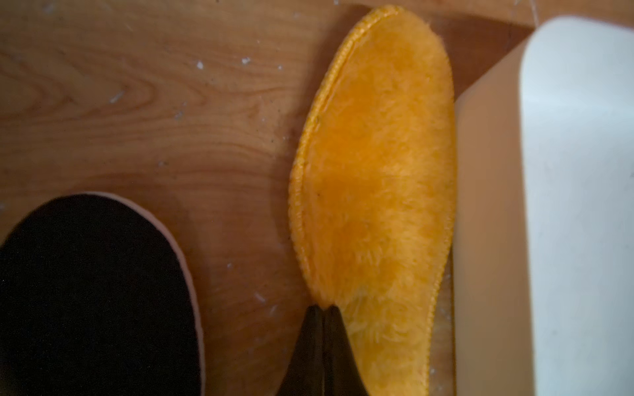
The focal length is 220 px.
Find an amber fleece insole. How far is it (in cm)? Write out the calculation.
Location: (373, 171)
Endpoints: (288, 199), (456, 201)
Size in the image = sqrt((456 - 288)**2 + (201 - 199)**2) = 168 px
True size ~ 7.9 cm
Depth = focal length * true size / size in the image = 220 * 7.9 / 168 = 10.3 cm
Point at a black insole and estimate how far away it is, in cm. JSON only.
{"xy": [85, 291], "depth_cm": 7.4}
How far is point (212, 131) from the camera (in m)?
0.09
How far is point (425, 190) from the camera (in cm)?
10.3
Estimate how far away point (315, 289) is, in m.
0.09
